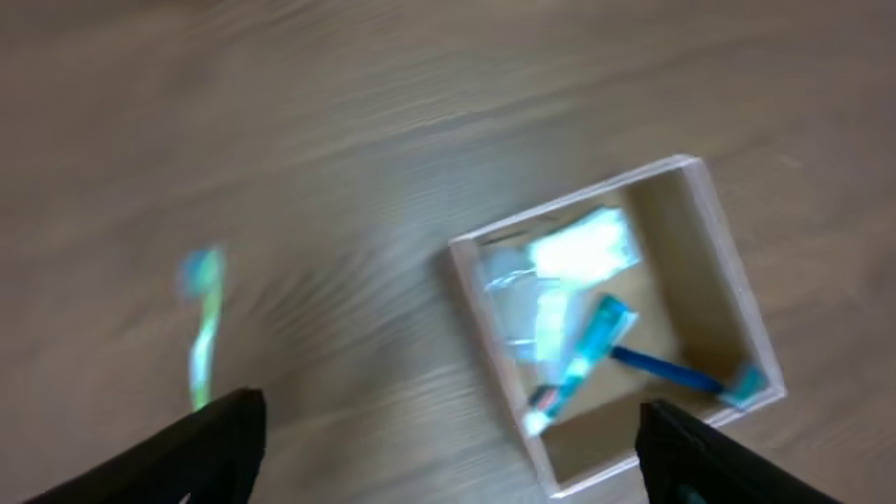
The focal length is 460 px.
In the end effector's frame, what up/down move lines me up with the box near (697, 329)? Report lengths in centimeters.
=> Down: 15.7 centimeters.
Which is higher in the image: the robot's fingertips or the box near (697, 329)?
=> The box near (697, 329).
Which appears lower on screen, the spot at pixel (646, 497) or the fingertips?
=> The spot at pixel (646, 497).
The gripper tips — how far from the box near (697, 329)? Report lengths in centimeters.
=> Roughly 36.4 centimeters.
